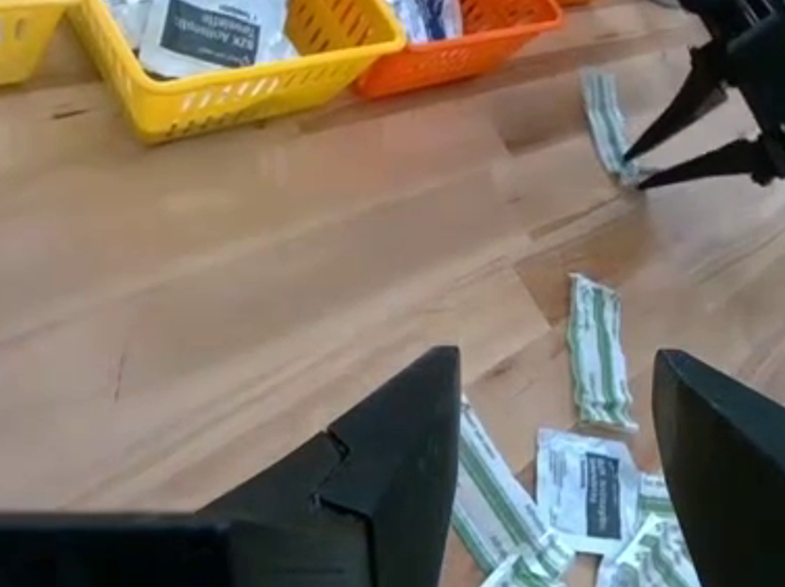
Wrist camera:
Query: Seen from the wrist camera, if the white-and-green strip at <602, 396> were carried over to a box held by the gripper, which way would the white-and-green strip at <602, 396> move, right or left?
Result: left
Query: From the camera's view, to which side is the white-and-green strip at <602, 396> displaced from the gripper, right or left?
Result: right
